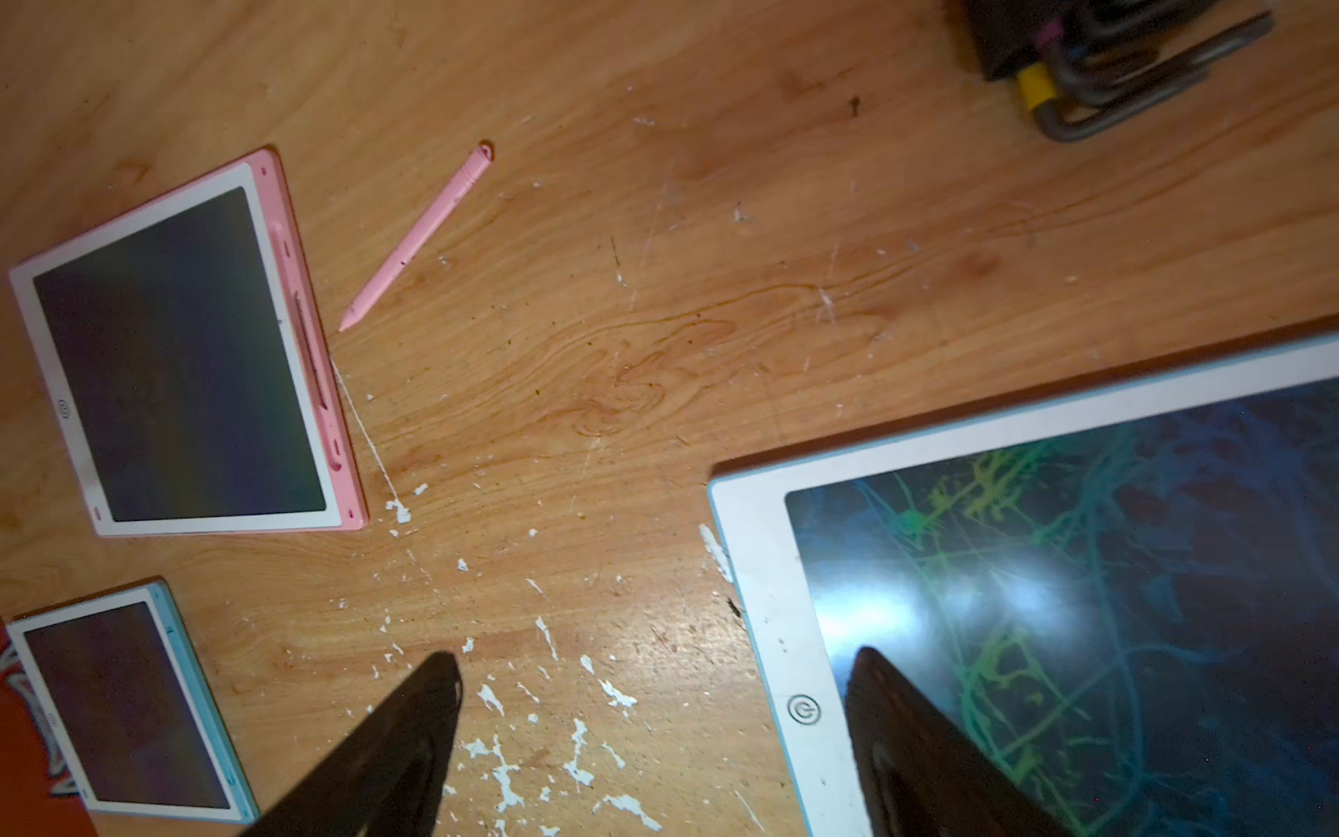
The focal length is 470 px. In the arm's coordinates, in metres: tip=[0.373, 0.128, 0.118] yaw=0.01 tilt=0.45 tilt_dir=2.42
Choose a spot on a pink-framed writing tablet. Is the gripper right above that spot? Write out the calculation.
Pink-framed writing tablet: pixel (169, 312)
Going straight down, the gripper lands at: (744, 507)
Error right in the image ≈ -0.351 m
Error up in the image ≈ 0.071 m
Image right, in the arm's axes = (cos(yaw), sin(yaw)) = (cos(0.01), sin(0.01)) = (1.000, 0.010)
Image up, in the arm's axes = (-sin(yaw), cos(yaw)) = (-0.010, 1.000)
Move = error right * image right + error up * image up = -0.351 * (1.000, 0.010) + 0.071 * (-0.010, 1.000) = (-0.352, 0.067) m
Goal = tip + move = (0.373, 0.128) + (-0.352, 0.067) = (0.021, 0.195) m
Distance to move = sqrt((-0.352)^2 + 0.067^2) = 0.358 m
Lined up (within 0.02 m)? 0.358 >= 0.02, so no
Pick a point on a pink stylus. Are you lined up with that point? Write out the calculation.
Pink stylus: pixel (462, 181)
Going straight down, the gripper lands at: (744, 507)
Error right in the image ≈ -0.129 m
Error up in the image ≈ 0.123 m
Image right, in the arm's axes = (cos(yaw), sin(yaw)) = (cos(0.01), sin(0.01)) = (1.000, 0.010)
Image up, in the arm's axes = (-sin(yaw), cos(yaw)) = (-0.010, 1.000)
Move = error right * image right + error up * image up = -0.129 * (1.000, 0.010) + 0.123 * (-0.010, 1.000) = (-0.130, 0.122) m
Goal = tip + move = (0.373, 0.128) + (-0.130, 0.122) = (0.243, 0.250) m
Distance to move = sqrt((-0.130)^2 + 0.122^2) = 0.178 m
Lined up (within 0.02 m)? 0.178 >= 0.02, so no
